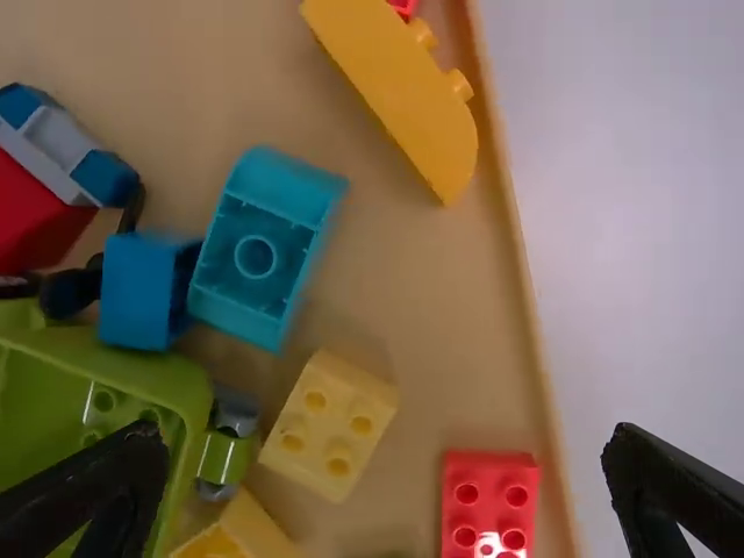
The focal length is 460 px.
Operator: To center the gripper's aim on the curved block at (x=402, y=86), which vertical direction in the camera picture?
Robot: Up.
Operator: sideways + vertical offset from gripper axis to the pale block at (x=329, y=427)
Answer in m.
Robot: Left by 0.02 meters / down by 0.03 meters.
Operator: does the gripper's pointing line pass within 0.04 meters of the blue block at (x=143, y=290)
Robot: No.
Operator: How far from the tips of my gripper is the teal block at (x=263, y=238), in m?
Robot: Around 0.07 meters.
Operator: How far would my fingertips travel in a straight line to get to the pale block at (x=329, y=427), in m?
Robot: Around 0.05 meters.
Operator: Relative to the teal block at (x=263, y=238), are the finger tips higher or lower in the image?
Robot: Lower.
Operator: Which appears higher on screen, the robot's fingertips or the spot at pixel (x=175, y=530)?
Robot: The robot's fingertips.
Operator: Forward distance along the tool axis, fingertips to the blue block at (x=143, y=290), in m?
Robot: Around 0.05 meters.
